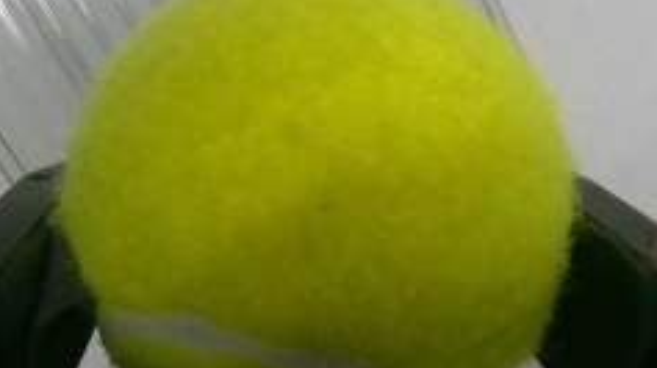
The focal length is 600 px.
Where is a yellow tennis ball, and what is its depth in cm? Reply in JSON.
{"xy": [314, 200], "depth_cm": 6.0}
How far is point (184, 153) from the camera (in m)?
0.063
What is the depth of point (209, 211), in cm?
6.1
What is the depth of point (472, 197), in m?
0.063
